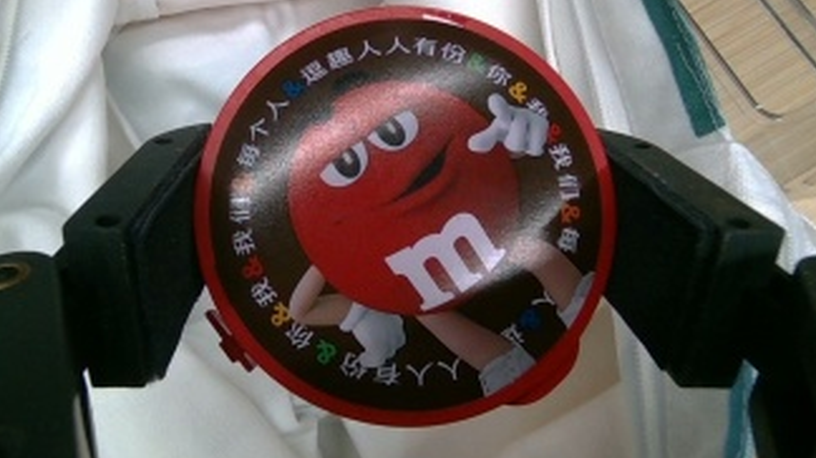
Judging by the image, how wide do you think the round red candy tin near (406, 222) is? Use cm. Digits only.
6.4
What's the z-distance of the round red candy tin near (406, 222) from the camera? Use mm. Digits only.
83
